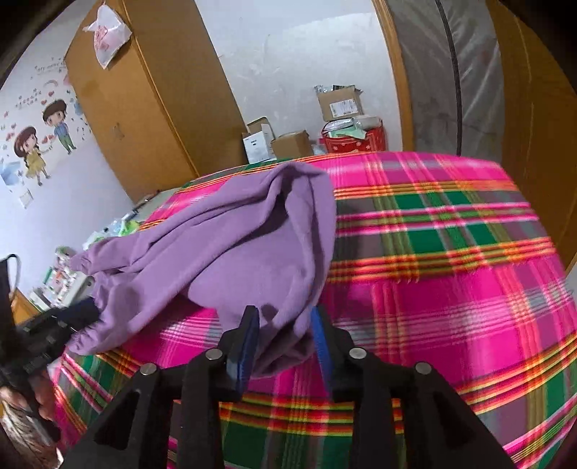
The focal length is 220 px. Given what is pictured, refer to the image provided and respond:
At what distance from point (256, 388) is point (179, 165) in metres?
1.09

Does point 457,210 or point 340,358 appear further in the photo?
point 457,210

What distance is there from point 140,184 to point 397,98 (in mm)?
1579

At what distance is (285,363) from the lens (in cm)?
13.4

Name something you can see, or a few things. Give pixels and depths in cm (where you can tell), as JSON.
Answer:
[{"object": "grey hanging cover", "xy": [451, 79]}, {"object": "red bag", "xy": [353, 140], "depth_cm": 86.3}, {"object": "garment", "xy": [231, 245], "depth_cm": 17.8}, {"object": "plaid cover", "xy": [451, 252], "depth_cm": 18.0}, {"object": "wooden wardrobe", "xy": [144, 108], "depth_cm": 71.5}]

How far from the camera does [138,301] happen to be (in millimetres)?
210

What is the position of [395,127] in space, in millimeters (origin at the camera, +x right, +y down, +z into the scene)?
(592, -675, 949)

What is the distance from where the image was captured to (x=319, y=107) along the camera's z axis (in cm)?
103.2

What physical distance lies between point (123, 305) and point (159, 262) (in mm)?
72

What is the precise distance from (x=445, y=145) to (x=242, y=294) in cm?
164.6

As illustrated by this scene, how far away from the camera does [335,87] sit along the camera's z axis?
90.3 centimetres

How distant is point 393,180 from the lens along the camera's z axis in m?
0.29

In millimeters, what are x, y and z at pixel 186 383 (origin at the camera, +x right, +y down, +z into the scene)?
(-33, 43, 59)

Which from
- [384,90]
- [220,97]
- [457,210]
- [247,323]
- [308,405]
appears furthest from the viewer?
[220,97]

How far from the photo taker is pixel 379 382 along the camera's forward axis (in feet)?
0.20

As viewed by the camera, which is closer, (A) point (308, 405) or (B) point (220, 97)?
(A) point (308, 405)

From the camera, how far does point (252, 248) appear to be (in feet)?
0.56

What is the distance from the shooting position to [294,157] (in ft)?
3.46
